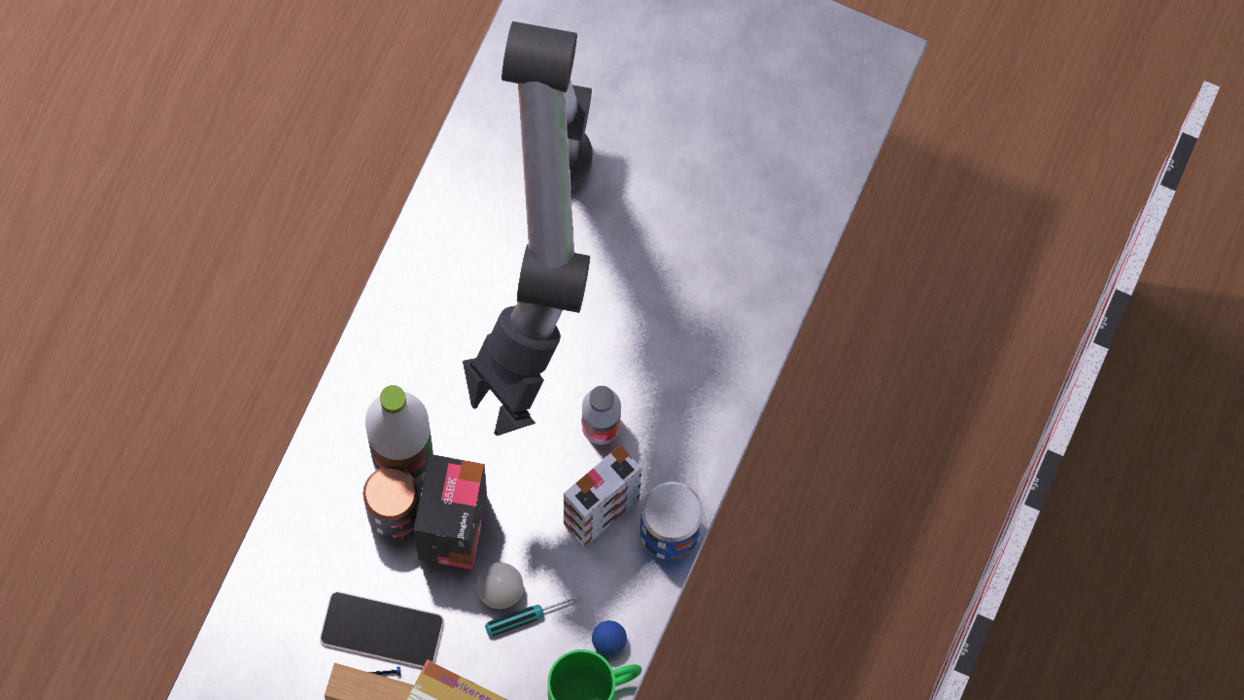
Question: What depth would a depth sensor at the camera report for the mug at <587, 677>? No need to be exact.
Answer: 4.6 m

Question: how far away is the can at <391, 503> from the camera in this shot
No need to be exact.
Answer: 4.6 m

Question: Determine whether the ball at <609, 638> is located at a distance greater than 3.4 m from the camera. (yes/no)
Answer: Yes

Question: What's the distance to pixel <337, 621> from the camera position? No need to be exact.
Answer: 4.6 m

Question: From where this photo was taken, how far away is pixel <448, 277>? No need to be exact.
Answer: 4.8 m

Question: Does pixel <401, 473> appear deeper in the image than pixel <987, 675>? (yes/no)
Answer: No

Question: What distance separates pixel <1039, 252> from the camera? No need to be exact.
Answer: 5.4 m

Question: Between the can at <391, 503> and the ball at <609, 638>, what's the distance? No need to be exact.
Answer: 0.3 m

